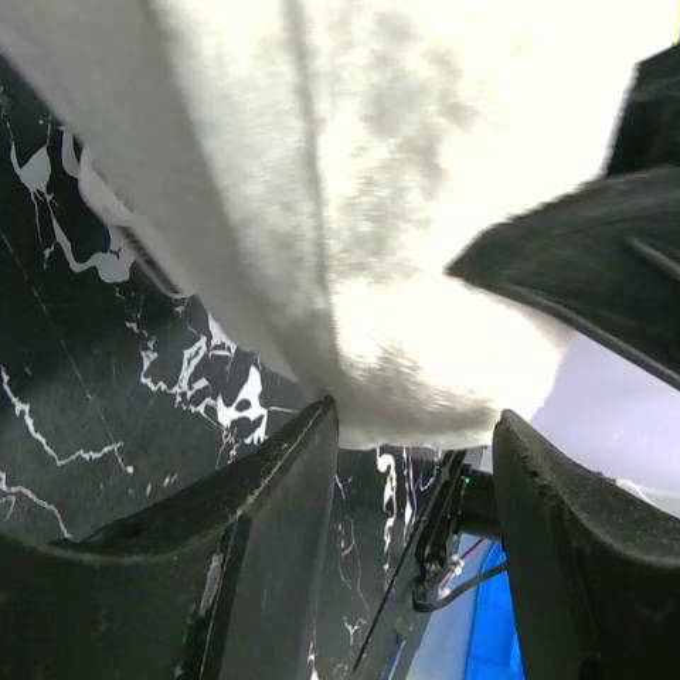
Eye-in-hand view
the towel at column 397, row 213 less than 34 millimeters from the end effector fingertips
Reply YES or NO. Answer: NO
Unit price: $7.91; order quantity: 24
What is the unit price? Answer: The unit price is $7.91.
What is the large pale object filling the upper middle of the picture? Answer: It is a piece of white cloth that looks like a towel.
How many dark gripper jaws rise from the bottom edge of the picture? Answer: Two dark gripper jaws rise from the bottom edge.
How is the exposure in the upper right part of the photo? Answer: Very bright and overexposed
